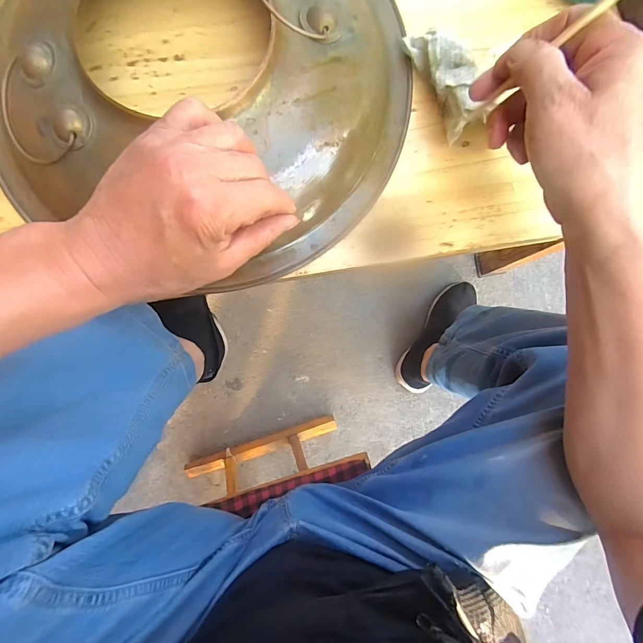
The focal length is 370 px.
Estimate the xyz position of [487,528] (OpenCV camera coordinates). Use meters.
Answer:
(0.147, 0.183, 0.324)

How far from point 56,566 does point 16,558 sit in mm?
21

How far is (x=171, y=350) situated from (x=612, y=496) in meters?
0.40

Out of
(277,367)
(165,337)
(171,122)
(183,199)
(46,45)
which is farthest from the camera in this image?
(277,367)

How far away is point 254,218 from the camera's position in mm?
206

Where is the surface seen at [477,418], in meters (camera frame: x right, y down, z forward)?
(0.159, 0.099, 0.373)

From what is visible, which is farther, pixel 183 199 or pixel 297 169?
pixel 297 169

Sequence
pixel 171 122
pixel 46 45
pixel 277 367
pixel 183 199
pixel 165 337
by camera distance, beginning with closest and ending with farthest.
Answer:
pixel 183 199 → pixel 171 122 → pixel 46 45 → pixel 165 337 → pixel 277 367

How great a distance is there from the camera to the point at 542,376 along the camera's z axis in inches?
13.06

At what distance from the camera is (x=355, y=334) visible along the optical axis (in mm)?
786

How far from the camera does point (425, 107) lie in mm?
324

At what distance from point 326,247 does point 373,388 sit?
521 mm

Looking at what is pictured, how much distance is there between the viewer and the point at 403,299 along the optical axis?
79.8 centimetres

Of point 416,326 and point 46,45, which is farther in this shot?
point 416,326

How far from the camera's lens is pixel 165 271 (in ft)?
0.65

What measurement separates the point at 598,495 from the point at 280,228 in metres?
0.30

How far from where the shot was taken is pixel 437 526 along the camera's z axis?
1.117 ft

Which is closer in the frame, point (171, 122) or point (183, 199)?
point (183, 199)

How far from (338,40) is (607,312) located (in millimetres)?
279

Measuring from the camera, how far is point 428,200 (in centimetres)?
32.0

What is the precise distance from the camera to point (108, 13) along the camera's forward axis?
0.33m

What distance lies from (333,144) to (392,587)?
36.5 centimetres

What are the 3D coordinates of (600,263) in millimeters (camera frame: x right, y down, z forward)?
(170, -35, 223)
